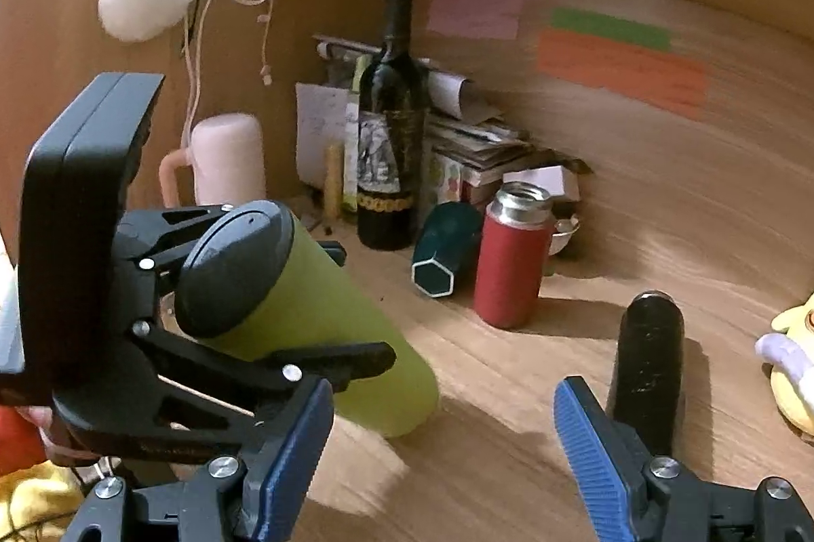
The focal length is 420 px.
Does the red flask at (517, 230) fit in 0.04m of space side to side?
no
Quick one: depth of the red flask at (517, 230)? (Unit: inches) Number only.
13.1
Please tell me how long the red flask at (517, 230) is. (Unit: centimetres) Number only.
13.3
